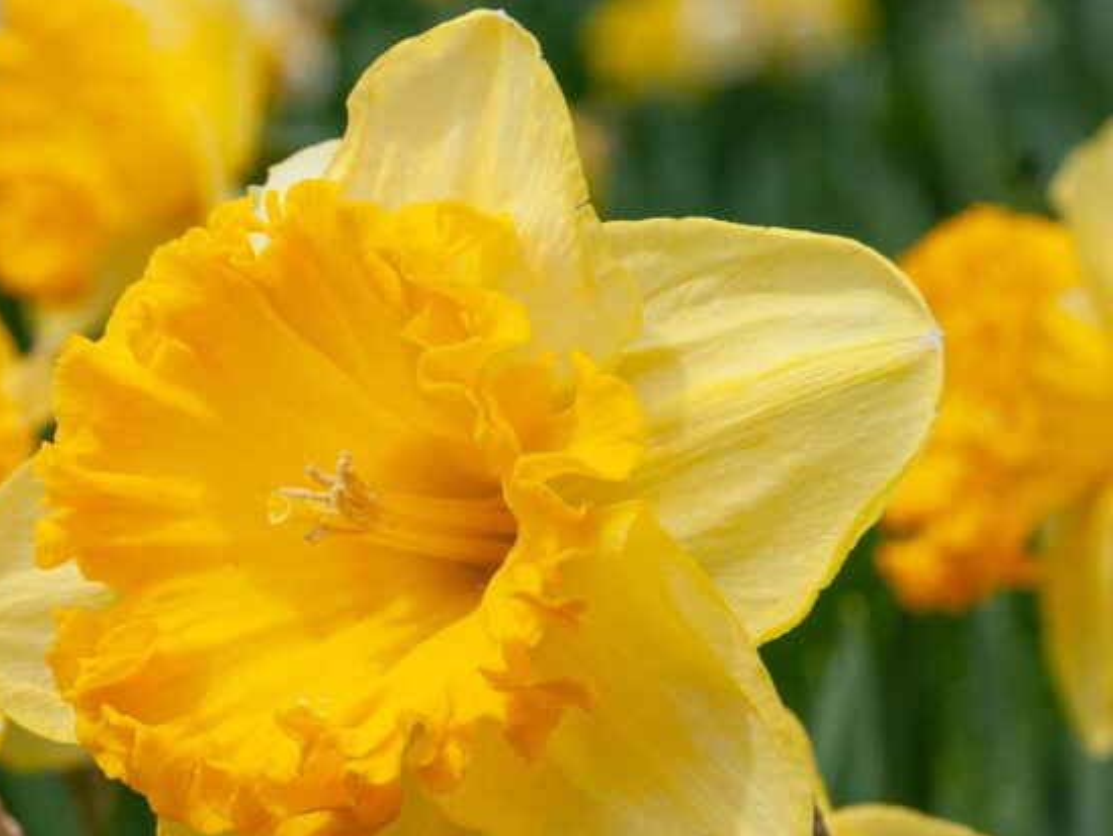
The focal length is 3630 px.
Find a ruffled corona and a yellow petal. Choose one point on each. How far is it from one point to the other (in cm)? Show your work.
Ruffled corona: pixel (318, 519), depth ~ 33.6 cm
Yellow petal: pixel (774, 399), depth ~ 33.0 cm
Offset across the image ~ 4.2 cm
Depth offset = 33.6 - 33.0 = 0.6 cm
Straight-line distance = sqrt(offset across the image**2 + depth offset**2) = sqrt(4.2**2 + 0.6**2) = 4.2 cm
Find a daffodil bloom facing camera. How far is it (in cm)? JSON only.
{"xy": [444, 529], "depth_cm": 34.4}
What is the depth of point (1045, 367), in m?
0.476
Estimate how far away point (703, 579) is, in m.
0.322
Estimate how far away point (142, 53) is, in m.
0.559
